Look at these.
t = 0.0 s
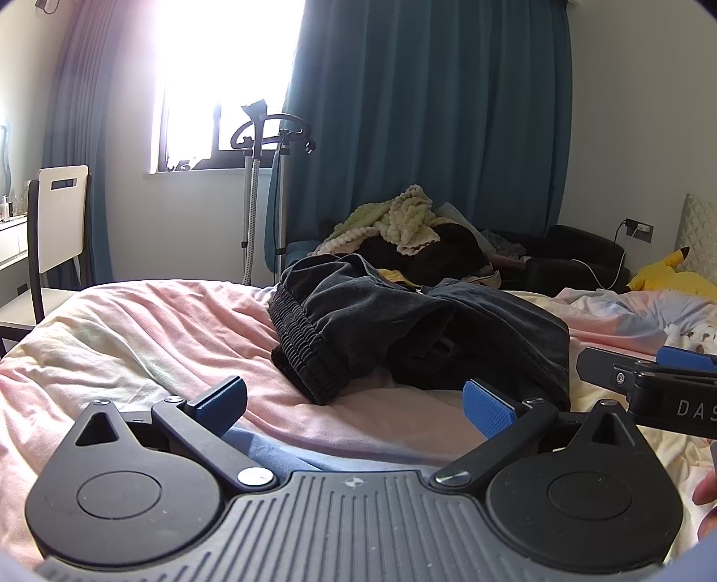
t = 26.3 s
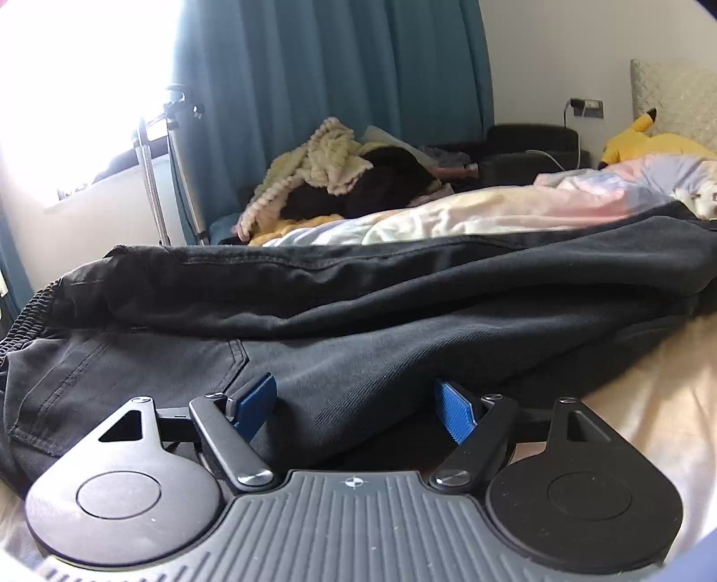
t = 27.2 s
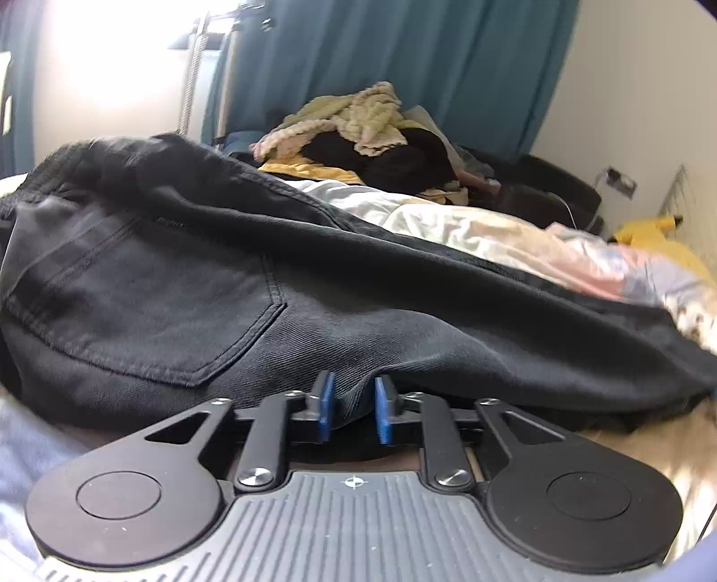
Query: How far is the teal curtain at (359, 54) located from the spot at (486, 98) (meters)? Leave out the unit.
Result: 0.71
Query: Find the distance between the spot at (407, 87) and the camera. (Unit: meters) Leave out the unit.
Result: 1.29
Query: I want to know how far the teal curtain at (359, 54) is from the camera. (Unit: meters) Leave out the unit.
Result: 1.14
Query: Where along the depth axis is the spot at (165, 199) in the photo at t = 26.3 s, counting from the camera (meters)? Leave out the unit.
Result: 1.08
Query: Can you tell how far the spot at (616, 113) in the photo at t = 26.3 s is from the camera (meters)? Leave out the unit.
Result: 0.95
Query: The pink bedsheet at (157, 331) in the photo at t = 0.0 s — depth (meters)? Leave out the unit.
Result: 0.43
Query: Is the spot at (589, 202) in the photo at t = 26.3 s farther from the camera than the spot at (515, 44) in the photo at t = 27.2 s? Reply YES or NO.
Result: NO
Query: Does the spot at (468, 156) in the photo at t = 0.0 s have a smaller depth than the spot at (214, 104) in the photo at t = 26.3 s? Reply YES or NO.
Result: NO
